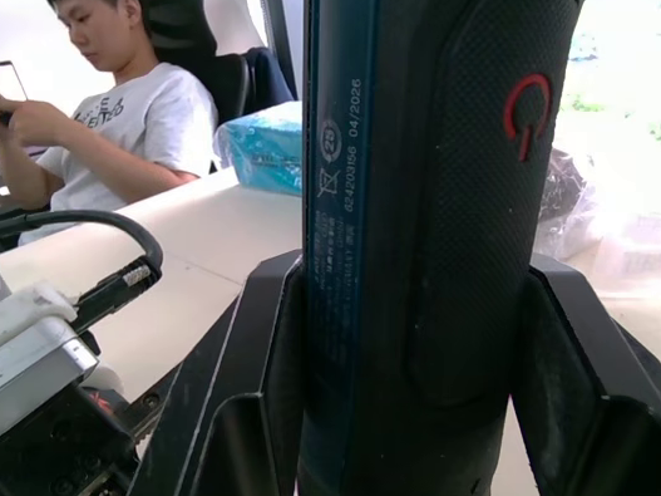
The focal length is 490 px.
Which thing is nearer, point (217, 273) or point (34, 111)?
point (217, 273)

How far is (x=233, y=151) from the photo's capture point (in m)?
0.679

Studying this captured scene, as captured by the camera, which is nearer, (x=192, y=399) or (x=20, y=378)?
(x=192, y=399)

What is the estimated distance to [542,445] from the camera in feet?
0.223

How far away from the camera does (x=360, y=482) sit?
8.0 cm

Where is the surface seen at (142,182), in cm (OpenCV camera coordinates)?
(-33.3, -11.6, 89.0)

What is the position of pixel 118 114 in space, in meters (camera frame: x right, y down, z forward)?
(-0.410, -0.258, 0.973)

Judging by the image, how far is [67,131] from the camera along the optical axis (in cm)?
85.9

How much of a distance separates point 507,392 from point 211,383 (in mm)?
46

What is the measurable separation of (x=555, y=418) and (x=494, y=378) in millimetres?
11

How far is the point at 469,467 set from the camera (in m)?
0.079

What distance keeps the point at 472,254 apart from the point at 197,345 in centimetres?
3.8

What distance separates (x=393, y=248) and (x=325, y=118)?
18 mm

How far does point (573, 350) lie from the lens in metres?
0.061

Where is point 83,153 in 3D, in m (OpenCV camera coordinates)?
(-0.428, -0.163, 0.872)

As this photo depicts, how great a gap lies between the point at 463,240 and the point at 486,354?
1.9 cm

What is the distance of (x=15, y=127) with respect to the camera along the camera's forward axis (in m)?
0.847

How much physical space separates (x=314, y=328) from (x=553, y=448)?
3.7 centimetres

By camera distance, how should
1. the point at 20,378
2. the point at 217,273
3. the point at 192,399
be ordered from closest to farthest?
the point at 192,399
the point at 20,378
the point at 217,273

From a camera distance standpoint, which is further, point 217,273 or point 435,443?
point 217,273

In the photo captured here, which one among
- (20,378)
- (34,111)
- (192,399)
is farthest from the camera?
(34,111)

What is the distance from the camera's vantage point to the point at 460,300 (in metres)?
0.065

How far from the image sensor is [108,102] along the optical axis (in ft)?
3.271
